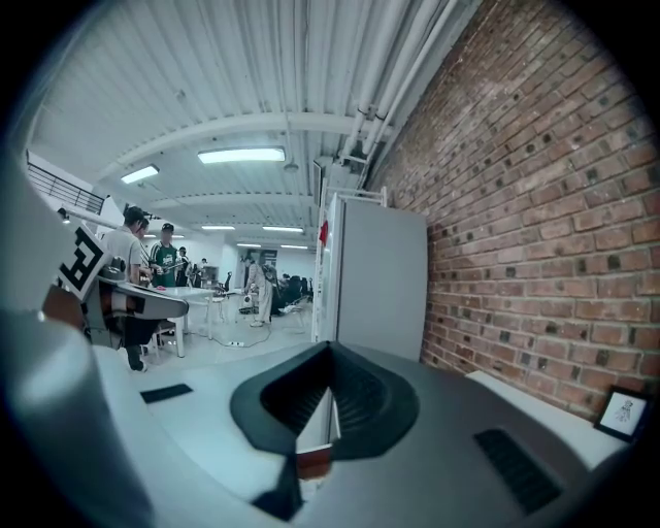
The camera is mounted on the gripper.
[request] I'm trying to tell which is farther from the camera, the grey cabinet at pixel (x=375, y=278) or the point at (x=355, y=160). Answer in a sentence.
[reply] I'd go with the point at (x=355, y=160).
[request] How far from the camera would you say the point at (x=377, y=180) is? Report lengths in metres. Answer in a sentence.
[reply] I'd say 1.77 metres.
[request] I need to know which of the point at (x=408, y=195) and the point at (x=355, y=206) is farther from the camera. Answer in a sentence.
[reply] The point at (x=408, y=195) is further.
